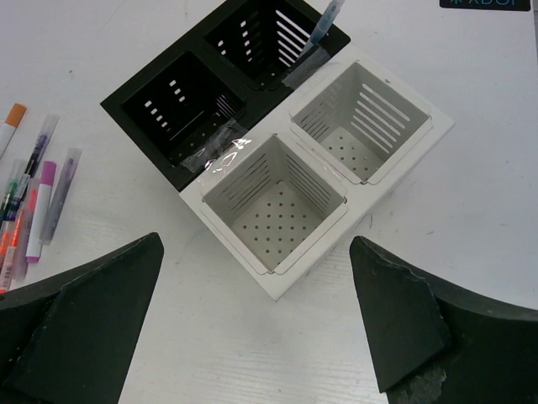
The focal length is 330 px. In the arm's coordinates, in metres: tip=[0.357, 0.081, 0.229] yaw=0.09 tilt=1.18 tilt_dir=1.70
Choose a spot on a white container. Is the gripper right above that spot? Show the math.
White container: pixel (324, 157)
Going straight down, the gripper lands at: (270, 265)
Offset right in the picture ≈ 0.039 m
Offset up in the picture ≈ 0.078 m
Picture right, in the arm's axes = (cos(yaw), sin(yaw)) = (cos(0.09), sin(0.09)) = (0.996, 0.090)
Picture up, in the arm's axes = (-sin(yaw), cos(yaw)) = (-0.090, 0.996)
Move = offset right × picture right + offset up × picture up = 0.039 × (0.996, 0.090) + 0.078 × (-0.090, 0.996) = (0.032, 0.081) m
New position = tip + move = (0.357, 0.081) + (0.032, 0.081) = (0.389, 0.162) m
Length of the move = √(0.032² + 0.081²) = 0.087 m
Lined up (within 0.02 m)? 0.087 ≥ 0.02, so no
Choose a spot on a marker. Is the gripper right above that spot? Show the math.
Marker: pixel (49, 167)
Going straight down, the gripper lands at: (270, 265)
Offset right in the picture ≈ -0.280 m
Offset up in the picture ≈ 0.131 m
Picture right, in the arm's axes = (cos(yaw), sin(yaw)) = (cos(0.09), sin(0.09)) = (0.996, 0.090)
Picture up, in the arm's axes = (-sin(yaw), cos(yaw)) = (-0.090, 0.996)
Move = offset right × picture right + offset up × picture up = -0.280 × (0.996, 0.090) + 0.131 × (-0.090, 0.996) = (-0.291, 0.105) m
New position = tip + move = (0.357, 0.081) + (-0.291, 0.105) = (0.066, 0.186) m
Length of the move = √((-0.291)² + 0.105²) = 0.309 m
Lined up (within 0.02 m)? 0.309 ≥ 0.02, so no
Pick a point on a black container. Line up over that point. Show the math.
Black container: pixel (223, 71)
Going straight down, the gripper lands at: (270, 265)
Offset right in the picture ≈ -0.039 m
Offset up in the picture ≈ 0.155 m
Picture right, in the arm's axes = (cos(yaw), sin(yaw)) = (cos(0.09), sin(0.09)) = (0.996, 0.090)
Picture up, in the arm's axes = (-sin(yaw), cos(yaw)) = (-0.090, 0.996)
Move = offset right × picture right + offset up × picture up = -0.039 × (0.996, 0.090) + 0.155 × (-0.090, 0.996) = (-0.053, 0.151) m
New position = tip + move = (0.357, 0.081) + (-0.053, 0.151) = (0.304, 0.232) m
Length of the move = √((-0.053)² + 0.151²) = 0.160 m
Already lined up (within 0.02 m)? 0.160 ≥ 0.02, so no
